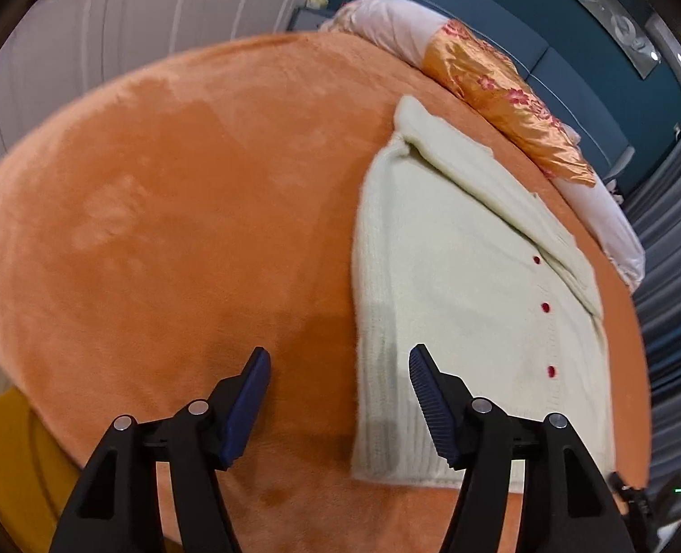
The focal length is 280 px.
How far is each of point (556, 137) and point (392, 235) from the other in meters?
0.907

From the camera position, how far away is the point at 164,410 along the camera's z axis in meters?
0.102

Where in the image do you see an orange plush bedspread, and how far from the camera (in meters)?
(183, 206), 0.159 meters

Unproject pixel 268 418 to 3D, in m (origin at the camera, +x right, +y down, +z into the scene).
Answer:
(-0.036, 0.070, 0.122)

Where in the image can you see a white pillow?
(609, 224)

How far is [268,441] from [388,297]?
10.8 centimetres

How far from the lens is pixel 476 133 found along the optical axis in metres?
0.534

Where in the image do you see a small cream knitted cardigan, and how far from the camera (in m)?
[466,305], 0.205 m

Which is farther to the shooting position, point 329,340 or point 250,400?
point 329,340

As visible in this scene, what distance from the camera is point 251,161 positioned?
0.665 feet

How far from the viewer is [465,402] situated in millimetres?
78

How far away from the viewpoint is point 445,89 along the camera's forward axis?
0.710m

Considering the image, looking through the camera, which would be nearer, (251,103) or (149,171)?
(149,171)

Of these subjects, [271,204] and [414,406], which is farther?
[271,204]

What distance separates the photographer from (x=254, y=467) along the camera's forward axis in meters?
0.107

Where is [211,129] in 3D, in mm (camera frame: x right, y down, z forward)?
(-115, -132, 204)

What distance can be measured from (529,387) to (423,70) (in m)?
0.952

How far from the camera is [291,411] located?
0.128m

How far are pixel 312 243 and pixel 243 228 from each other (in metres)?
0.048

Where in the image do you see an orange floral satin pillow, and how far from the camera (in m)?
(506, 98), 0.638 m

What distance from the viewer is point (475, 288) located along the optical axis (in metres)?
0.220
